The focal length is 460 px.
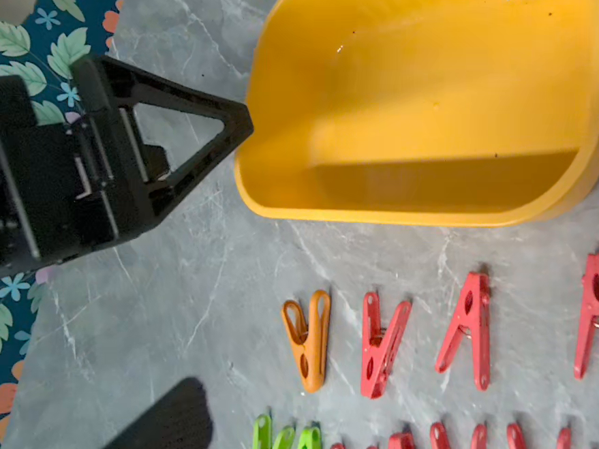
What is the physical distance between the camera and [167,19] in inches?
23.97

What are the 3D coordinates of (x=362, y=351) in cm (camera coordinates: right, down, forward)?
(4.3, 7.3, 30.0)

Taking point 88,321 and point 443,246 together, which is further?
point 88,321

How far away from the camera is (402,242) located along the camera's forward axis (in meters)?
0.30

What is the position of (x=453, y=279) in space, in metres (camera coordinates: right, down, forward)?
(0.093, 0.031, 0.269)

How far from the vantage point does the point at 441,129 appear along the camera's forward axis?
28.4 centimetres

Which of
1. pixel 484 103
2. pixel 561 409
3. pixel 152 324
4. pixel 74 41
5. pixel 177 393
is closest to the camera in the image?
pixel 177 393

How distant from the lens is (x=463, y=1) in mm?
278

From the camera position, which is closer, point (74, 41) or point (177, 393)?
point (177, 393)

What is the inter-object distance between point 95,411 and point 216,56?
0.34 meters

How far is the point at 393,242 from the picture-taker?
11.98 inches

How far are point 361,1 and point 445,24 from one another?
0.208 feet

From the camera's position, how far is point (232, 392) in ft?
1.29

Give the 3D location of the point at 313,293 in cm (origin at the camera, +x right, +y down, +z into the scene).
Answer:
(1.5, 4.4, 35.0)

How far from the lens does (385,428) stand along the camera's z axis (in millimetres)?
291

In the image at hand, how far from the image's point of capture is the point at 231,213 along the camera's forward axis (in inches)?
17.23

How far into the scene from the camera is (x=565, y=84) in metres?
0.23

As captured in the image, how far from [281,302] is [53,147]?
0.683 ft

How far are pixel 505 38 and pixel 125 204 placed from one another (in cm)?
22.5

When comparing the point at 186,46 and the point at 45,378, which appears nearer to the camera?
the point at 186,46

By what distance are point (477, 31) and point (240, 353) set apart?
0.944 feet

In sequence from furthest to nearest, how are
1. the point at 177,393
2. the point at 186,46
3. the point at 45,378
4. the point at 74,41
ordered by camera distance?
the point at 74,41 → the point at 45,378 → the point at 186,46 → the point at 177,393

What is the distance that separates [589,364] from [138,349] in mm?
404
